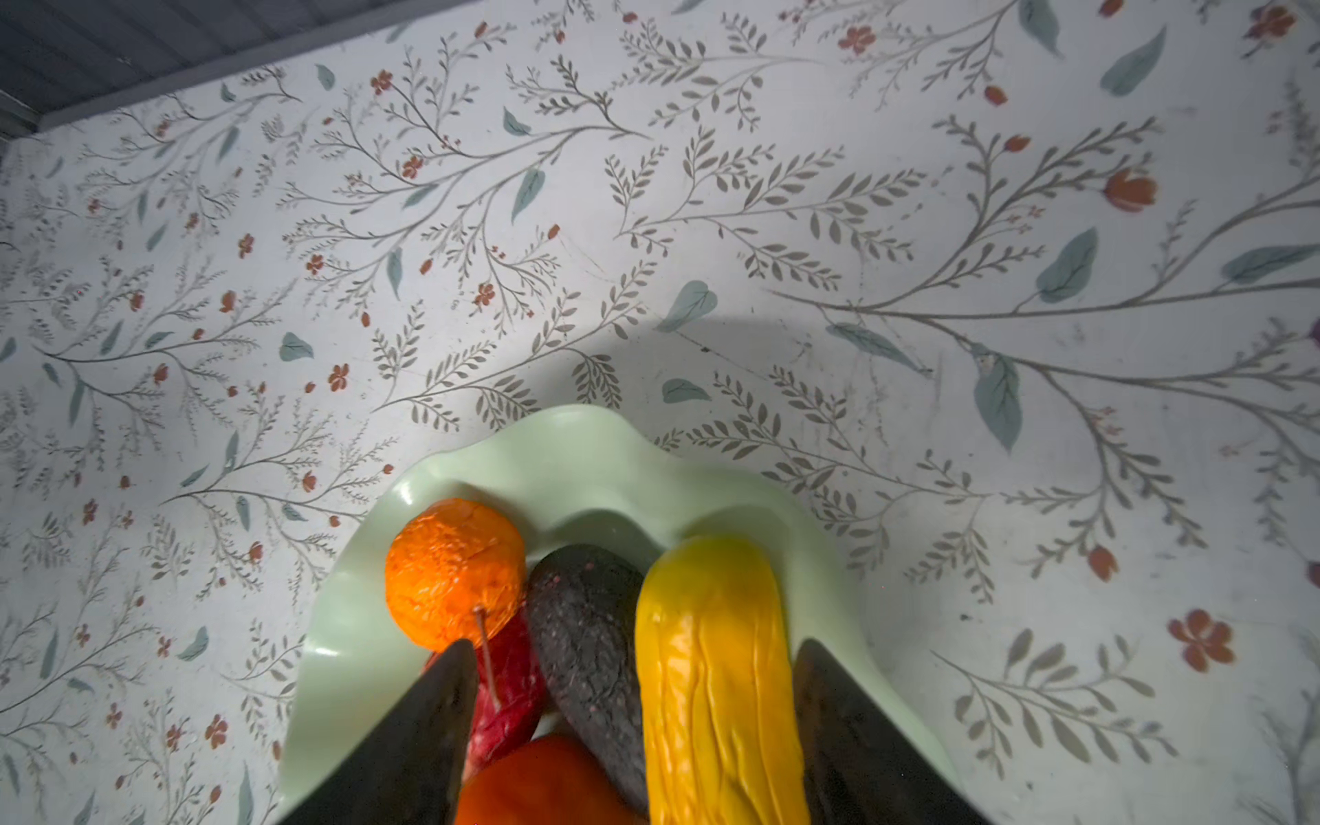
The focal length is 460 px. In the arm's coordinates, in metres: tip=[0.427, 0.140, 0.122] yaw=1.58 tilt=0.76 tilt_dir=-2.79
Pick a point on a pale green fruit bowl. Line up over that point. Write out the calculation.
Pale green fruit bowl: pixel (570, 471)
Spot straight below the gripper: (676, 623)
Gap right in the image ≈ -0.045 m
Gap up in the image ≈ 0.045 m
Image right, in the arm's axes = (cos(yaw), sin(yaw)) = (cos(1.58), sin(1.58)) = (-0.009, 1.000)
Image up, in the arm's axes = (-sin(yaw), cos(yaw)) = (-1.000, -0.009)
Move = gap right * image right + gap up * image up = -0.045 * (-0.009, 1.000) + 0.045 * (-1.000, -0.009) = (-0.045, -0.045) m
Target = tip + move = (0.427, 0.140) + (-0.045, -0.045) = (0.382, 0.095) m
Distance to move = sqrt((-0.045)^2 + (-0.045)^2) = 0.064 m
Lined up already (within 0.02 m)? 0.064 >= 0.02, so no
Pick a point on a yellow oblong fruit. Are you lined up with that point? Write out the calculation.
Yellow oblong fruit: pixel (712, 645)
Spot straight below the gripper: (676, 623)
Gap right in the image ≈ 0.010 m
Gap up in the image ≈ -0.005 m
Image right, in the arm's axes = (cos(yaw), sin(yaw)) = (cos(1.58), sin(1.58)) = (-0.009, 1.000)
Image up, in the arm's axes = (-sin(yaw), cos(yaw)) = (-1.000, -0.009)
Move = gap right * image right + gap up * image up = 0.010 * (-0.009, 1.000) + (-0.005) * (-1.000, -0.009) = (0.005, 0.010) m
Target = tip + move = (0.427, 0.140) + (0.005, 0.010) = (0.432, 0.150) m
Distance to move = sqrt(0.005^2 + 0.010^2) = 0.011 m
Lined up (within 0.02 m)? 0.011 < 0.02, so yes
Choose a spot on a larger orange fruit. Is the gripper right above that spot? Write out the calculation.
Larger orange fruit: pixel (456, 562)
Spot straight below the gripper: (676, 623)
Gap right in the image ≈ -0.075 m
Gap up in the image ≈ 0.015 m
Image right, in the arm's axes = (cos(yaw), sin(yaw)) = (cos(1.58), sin(1.58)) = (-0.009, 1.000)
Image up, in the arm's axes = (-sin(yaw), cos(yaw)) = (-1.000, -0.009)
Move = gap right * image right + gap up * image up = -0.075 * (-0.009, 1.000) + 0.015 * (-1.000, -0.009) = (-0.014, -0.075) m
Target = tip + move = (0.427, 0.140) + (-0.014, -0.075) = (0.413, 0.065) m
Distance to move = sqrt((-0.014)^2 + (-0.075)^2) = 0.076 m
Lined up (within 0.02 m)? 0.076 >= 0.02, so no
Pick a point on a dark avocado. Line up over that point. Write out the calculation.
Dark avocado: pixel (584, 586)
Spot straight below the gripper: (676, 623)
Gap right in the image ≈ -0.038 m
Gap up in the image ≈ 0.006 m
Image right, in the arm's axes = (cos(yaw), sin(yaw)) = (cos(1.58), sin(1.58)) = (-0.009, 1.000)
Image up, in the arm's axes = (-sin(yaw), cos(yaw)) = (-1.000, -0.009)
Move = gap right * image right + gap up * image up = -0.038 * (-0.009, 1.000) + 0.006 * (-1.000, -0.009) = (-0.006, -0.038) m
Target = tip + move = (0.427, 0.140) + (-0.006, -0.038) = (0.421, 0.102) m
Distance to move = sqrt((-0.006)^2 + (-0.038)^2) = 0.038 m
Lined up already (within 0.02 m)? 0.038 >= 0.02, so no
